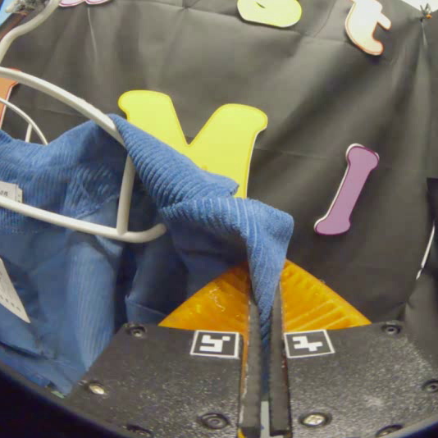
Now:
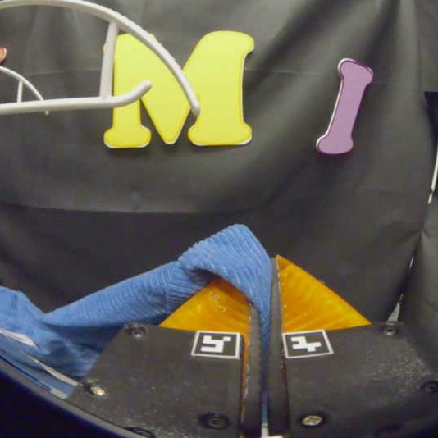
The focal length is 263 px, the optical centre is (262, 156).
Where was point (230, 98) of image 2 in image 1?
[236, 176]
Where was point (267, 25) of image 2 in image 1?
[283, 101]
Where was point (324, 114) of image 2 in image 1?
[326, 198]
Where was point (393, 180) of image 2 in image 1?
[384, 259]
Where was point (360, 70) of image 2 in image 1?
[367, 156]
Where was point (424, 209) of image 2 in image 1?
[411, 284]
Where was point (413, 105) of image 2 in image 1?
[414, 190]
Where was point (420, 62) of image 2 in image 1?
[426, 144]
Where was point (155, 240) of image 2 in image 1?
hidden
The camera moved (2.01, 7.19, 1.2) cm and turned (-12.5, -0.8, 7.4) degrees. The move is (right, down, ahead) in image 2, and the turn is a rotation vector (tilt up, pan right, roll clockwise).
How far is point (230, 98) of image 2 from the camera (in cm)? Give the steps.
In image 1: (236, 176)
Lens distortion: too large to triangulate
Estimated depth ≈ 57.9 cm
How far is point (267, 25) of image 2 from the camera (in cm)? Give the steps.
In image 1: (283, 101)
Lens distortion: too large to triangulate
Estimated depth ≈ 56.6 cm
